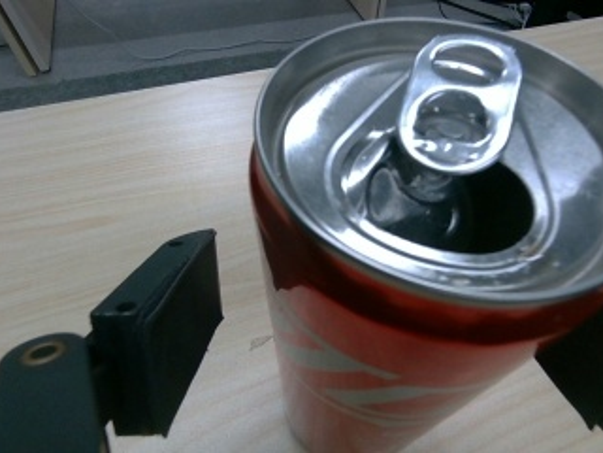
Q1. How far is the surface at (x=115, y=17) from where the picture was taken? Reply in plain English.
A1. From the viewpoint of this photo, the surface at (x=115, y=17) is 159.0 cm away.

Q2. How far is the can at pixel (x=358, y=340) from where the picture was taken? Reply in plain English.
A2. From the viewpoint of this photo, the can at pixel (x=358, y=340) is 5.2 cm away.

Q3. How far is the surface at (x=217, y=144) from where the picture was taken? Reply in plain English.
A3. From the viewpoint of this photo, the surface at (x=217, y=144) is 26.3 cm away.

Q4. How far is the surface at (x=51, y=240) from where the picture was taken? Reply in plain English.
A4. From the viewpoint of this photo, the surface at (x=51, y=240) is 22.1 cm away.

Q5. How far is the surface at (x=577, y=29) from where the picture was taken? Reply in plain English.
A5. From the viewpoint of this photo, the surface at (x=577, y=29) is 35.5 cm away.

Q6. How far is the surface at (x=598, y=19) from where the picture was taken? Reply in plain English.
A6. From the viewpoint of this photo, the surface at (x=598, y=19) is 36.6 cm away.

